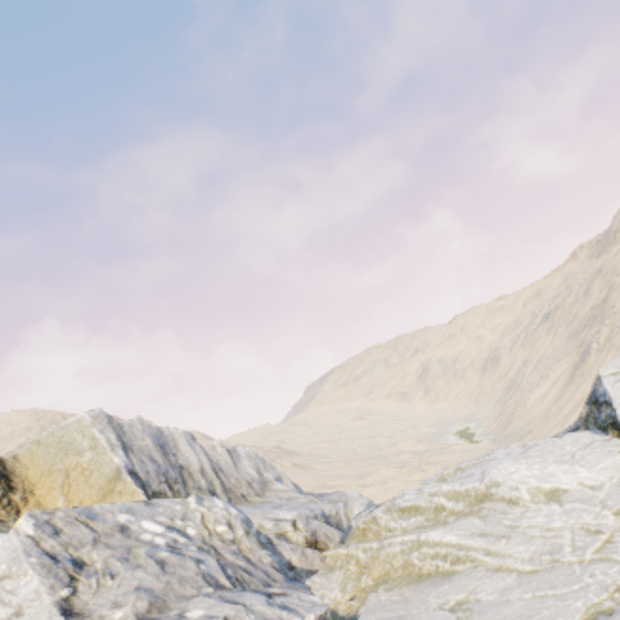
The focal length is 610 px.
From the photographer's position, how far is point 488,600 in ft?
30.3

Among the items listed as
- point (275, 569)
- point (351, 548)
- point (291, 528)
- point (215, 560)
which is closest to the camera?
point (215, 560)

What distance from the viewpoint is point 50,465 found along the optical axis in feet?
61.5

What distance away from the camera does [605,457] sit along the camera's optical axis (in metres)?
11.8

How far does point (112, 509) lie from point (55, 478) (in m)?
7.82

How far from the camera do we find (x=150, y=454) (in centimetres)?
1989

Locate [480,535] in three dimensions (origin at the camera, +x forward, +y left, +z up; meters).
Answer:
(11.47, -3.48, -4.62)

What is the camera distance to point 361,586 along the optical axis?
13475 mm

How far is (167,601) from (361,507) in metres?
14.9

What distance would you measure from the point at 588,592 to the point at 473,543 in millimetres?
3515

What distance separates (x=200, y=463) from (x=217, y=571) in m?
12.5

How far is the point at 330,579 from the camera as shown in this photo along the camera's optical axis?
14561 mm

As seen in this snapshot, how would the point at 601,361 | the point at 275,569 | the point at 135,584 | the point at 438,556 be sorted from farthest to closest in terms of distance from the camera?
the point at 601,361 → the point at 275,569 → the point at 438,556 → the point at 135,584

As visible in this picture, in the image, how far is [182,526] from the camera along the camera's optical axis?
1266 cm

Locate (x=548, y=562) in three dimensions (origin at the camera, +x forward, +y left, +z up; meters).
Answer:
(9.49, -4.11, -4.35)

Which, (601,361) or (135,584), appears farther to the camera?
(601,361)

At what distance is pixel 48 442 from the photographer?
18984 mm

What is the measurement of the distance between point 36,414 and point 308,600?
6848 cm

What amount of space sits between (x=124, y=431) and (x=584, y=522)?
14688 mm

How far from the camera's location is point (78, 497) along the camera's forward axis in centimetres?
1830

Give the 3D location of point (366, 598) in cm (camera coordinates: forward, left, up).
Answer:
(1244, -124, -639)

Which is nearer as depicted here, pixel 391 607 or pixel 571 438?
pixel 391 607

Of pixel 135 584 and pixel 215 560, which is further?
pixel 215 560
